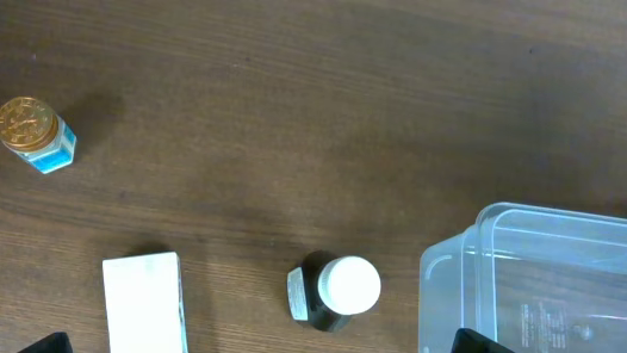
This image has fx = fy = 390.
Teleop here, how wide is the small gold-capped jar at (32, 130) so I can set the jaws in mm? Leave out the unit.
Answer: 38
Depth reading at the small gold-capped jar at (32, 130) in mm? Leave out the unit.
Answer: 266
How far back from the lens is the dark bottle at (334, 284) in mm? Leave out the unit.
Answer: 201
